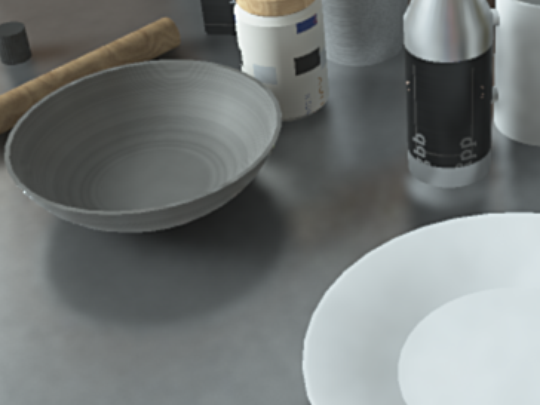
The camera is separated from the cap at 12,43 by ninety-one centimetres.
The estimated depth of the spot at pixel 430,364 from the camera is sixty centimetres.
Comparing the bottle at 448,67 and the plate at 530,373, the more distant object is the bottle.
